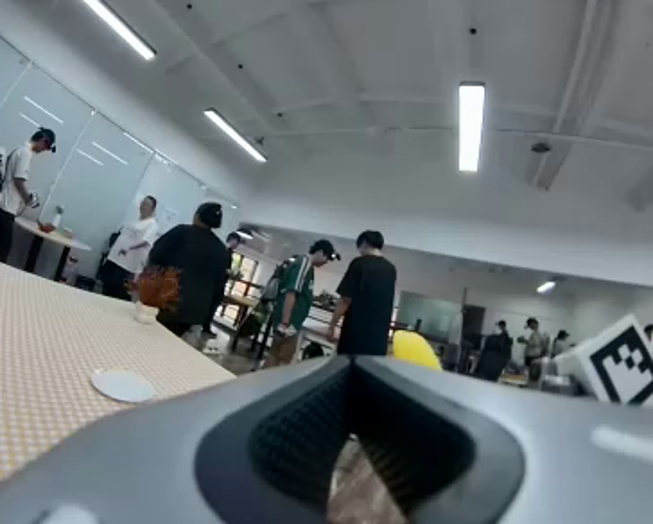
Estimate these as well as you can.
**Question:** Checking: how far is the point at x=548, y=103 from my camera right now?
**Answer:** It's about 2.12 m away.

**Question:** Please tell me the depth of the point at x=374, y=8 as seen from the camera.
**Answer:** Roughly 1.89 m from the viewpoint.

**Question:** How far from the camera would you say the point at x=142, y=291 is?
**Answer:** Depth: 1.07 m.

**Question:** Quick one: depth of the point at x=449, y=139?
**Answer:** 3.45 m, roughly.

